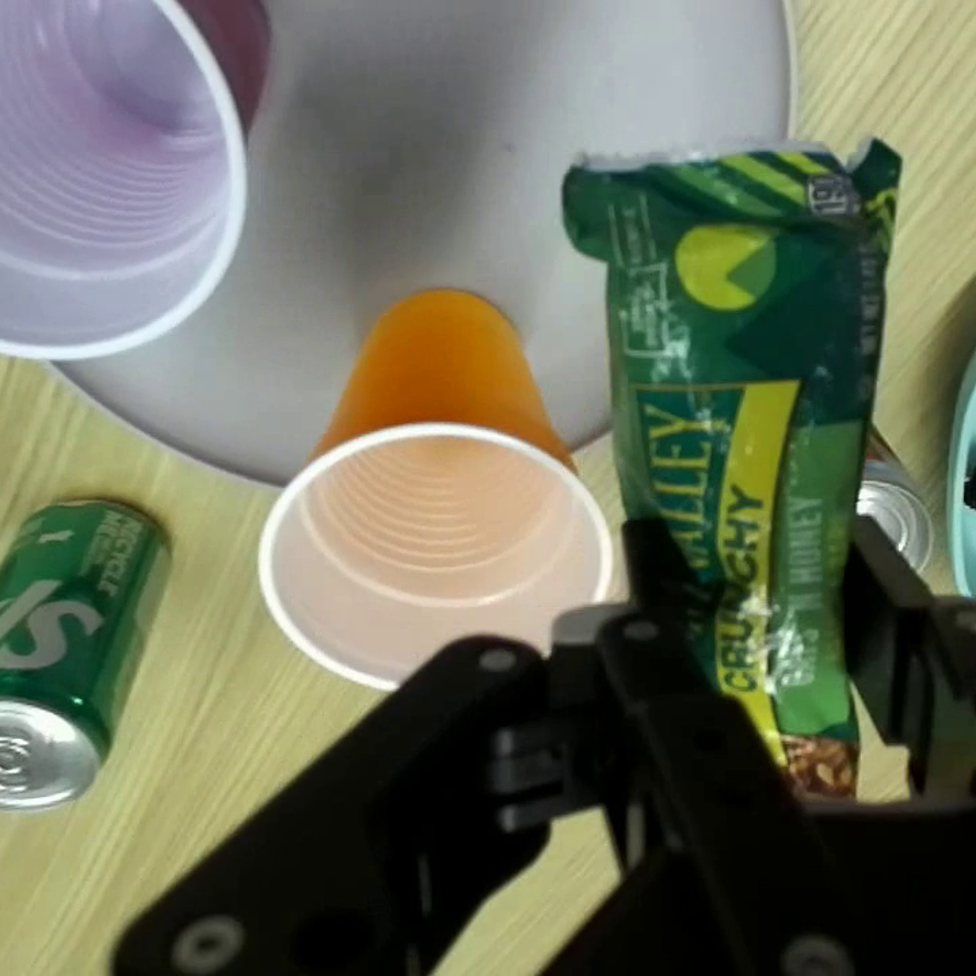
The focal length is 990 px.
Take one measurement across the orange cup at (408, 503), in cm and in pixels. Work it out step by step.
True span ≈ 8.5 cm
Edge pixels: (259, 575), (555, 434)
Span in pixels = √((555 - 259)² + (575 - 434)²) = 328 px
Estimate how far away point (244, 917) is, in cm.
8.1
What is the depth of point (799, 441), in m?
0.142
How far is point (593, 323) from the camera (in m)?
0.355
